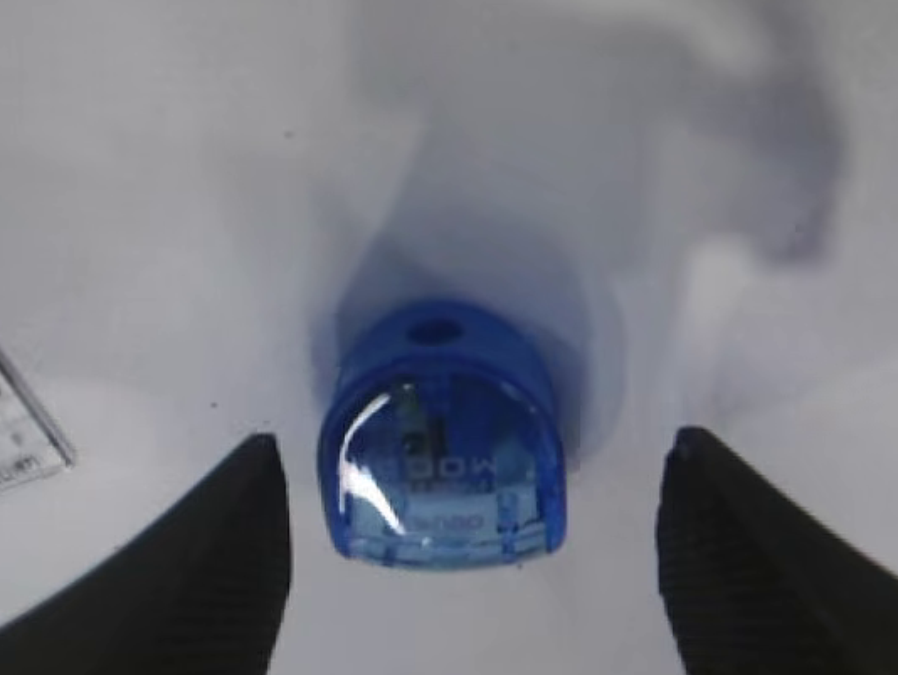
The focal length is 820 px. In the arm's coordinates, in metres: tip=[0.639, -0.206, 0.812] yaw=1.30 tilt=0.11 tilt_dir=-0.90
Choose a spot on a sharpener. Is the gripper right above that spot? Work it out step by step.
Sharpener: at (443, 458)
Going straight down, the gripper lands at: (467, 454)
Offset right in the image ≈ -0.003 m
Offset up in the image ≈ 0.002 m
Image right, in the arm's axes = (cos(yaw), sin(yaw)) = (cos(1.30), sin(1.30)) = (0.267, 0.964)
Image up, in the arm's axes = (-sin(yaw), cos(yaw)) = (-0.964, 0.267)
Move = offset right × image right + offset up × image up = -0.003 × (0.267, 0.964) + 0.002 × (-0.964, 0.267) = (-0.003, -0.002) m
Target = tip + move = (0.639, -0.206) + (-0.003, -0.002) = (0.636, -0.208) m
Length of the move = √((-0.003)² + (-0.002)²) = 0.004 m
Lined up (within 0.02 m)? 0.004 < 0.02, so yes
